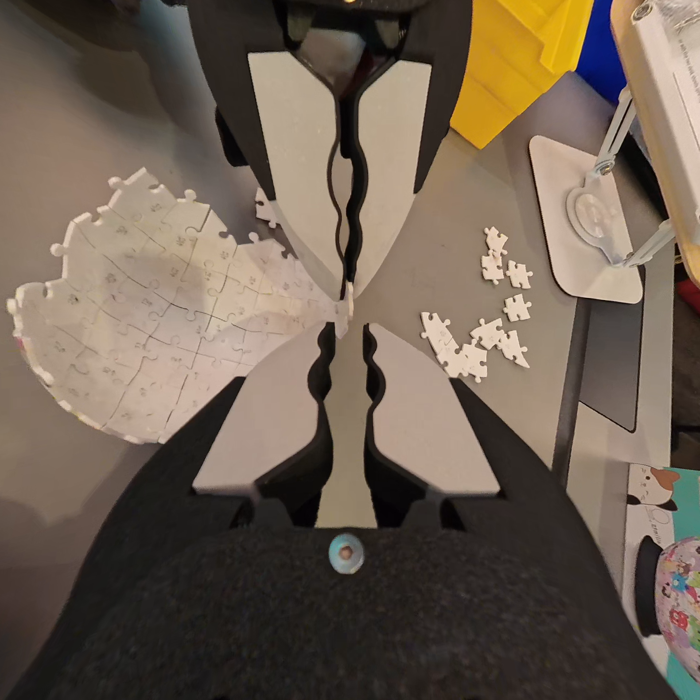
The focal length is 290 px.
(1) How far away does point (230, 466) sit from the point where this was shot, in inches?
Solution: 2.6
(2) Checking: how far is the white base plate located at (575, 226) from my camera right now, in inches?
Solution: 14.7
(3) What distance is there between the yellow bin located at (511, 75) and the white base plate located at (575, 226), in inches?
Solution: 7.7
